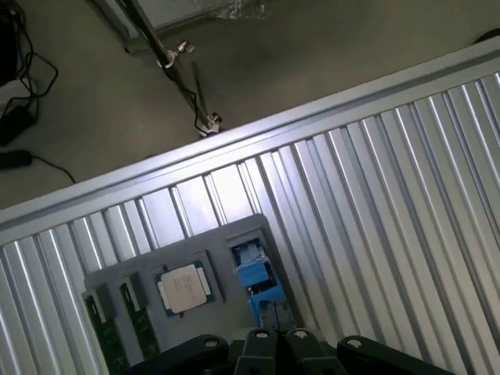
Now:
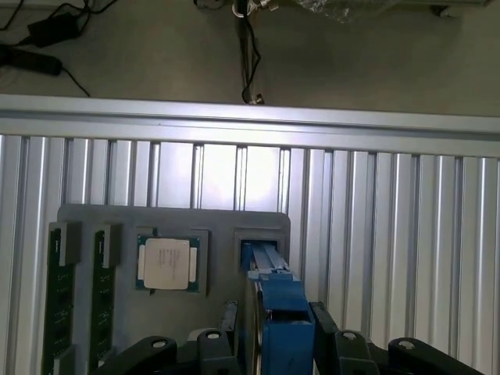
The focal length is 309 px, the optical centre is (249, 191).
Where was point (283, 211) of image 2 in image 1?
[259, 210]
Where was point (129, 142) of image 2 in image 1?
[117, 206]
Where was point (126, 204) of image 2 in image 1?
[134, 255]
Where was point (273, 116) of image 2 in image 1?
[221, 141]
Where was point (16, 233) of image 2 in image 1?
[58, 312]
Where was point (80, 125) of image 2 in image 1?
[73, 209]
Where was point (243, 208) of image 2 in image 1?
[226, 222]
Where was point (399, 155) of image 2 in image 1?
[330, 132]
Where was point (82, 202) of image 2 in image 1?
[100, 268]
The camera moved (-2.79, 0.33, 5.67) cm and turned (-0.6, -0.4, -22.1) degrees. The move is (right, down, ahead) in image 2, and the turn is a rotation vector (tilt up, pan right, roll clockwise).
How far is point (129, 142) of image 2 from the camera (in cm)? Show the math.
Same point in image 1: (117, 206)
Lens distortion: small
Corrected for the turn = (117, 206) rotated by (0.6, 0.4, 22.1) degrees = (124, 153)
Disparity in y = 153 - 142 = 11 px
Pixels from centre = 153 - 191 = -38 px
Depth = (focal length × move down - pixels from centre × move ahead) / disparity = (309 × 0.33 - (-38) × 5.67) / 11 = (101.97 - (-215.46)) / 11 = 317.43 / 11 = 28.9 cm
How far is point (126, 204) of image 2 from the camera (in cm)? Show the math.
Same point in image 1: (134, 255)
Lens distortion: small
Corrected for the turn = (134, 255) rotated by (0.6, 0.4, 22.1) degrees = (122, 204)
Disparity in x = 122 - 126 = -4 px, too small to triangulate
Depth by eye ≈ 27.7 cm
